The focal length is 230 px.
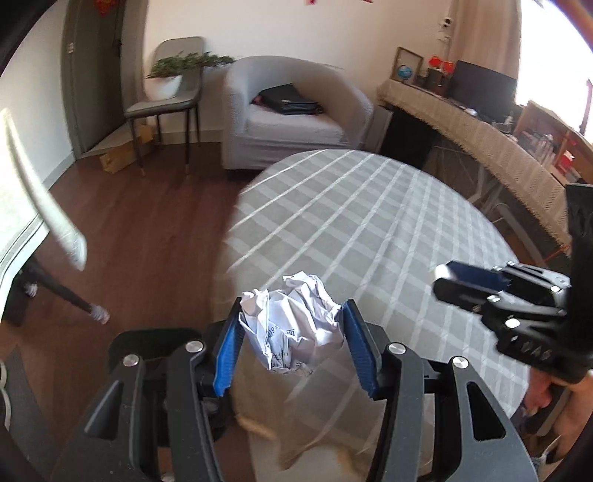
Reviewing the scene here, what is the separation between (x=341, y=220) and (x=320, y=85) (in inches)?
49.03

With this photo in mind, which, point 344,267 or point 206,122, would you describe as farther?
point 206,122

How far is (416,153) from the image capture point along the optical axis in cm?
144.8

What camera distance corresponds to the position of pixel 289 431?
0.419ft

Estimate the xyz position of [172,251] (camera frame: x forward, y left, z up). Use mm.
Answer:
(802, 476, -23)

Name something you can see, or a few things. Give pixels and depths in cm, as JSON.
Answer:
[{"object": "dark bag", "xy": [289, 100], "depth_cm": 104.7}]

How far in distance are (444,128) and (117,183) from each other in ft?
6.159

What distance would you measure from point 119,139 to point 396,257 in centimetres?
233.6

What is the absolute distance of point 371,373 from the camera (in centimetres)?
6.6

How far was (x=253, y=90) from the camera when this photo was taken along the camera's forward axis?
1.069 m

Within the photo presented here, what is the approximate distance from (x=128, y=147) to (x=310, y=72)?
131.8 cm

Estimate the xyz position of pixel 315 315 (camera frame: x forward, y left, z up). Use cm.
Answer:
(10.9, -1.0, -3.5)

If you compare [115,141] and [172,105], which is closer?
[172,105]

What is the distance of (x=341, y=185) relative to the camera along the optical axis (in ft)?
0.996

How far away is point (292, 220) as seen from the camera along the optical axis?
0.237 metres

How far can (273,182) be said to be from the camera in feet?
0.914

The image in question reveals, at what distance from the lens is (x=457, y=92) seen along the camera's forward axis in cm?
108.5
